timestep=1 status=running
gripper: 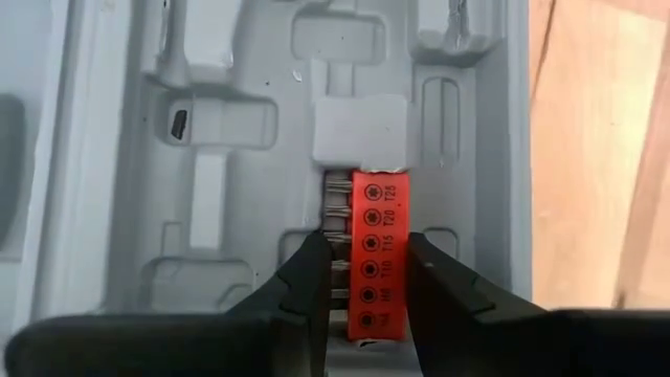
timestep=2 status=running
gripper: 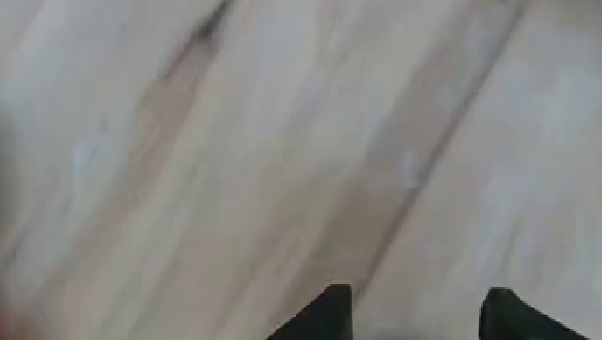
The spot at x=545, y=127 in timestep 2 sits 15.1 centimeters from the camera.
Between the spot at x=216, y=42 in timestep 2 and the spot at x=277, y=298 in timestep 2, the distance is 6.7 centimeters.
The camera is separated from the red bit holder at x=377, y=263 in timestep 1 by 9.1 centimeters.
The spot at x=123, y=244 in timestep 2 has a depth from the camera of 14.7 centimeters.
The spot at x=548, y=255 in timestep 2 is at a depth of 14.9 centimeters.
